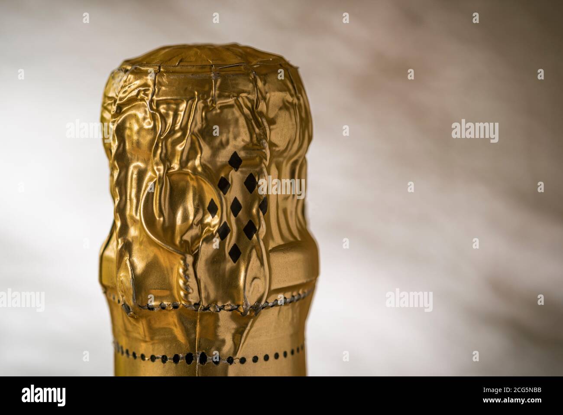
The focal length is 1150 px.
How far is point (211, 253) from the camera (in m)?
0.183
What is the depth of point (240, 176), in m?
0.185
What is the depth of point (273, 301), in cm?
18.8
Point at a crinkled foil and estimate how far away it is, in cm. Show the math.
Position in the image: (208, 213)
Endpoints: (203, 46), (210, 373)
Span in the image = sqrt((210 - 203)^2 + (373 - 46)^2) = 327 px
Actual span ≈ 5.3 cm
Distance = focal length * actual span / span in the image = 1150 * 5.3 / 327 = 18.6 cm
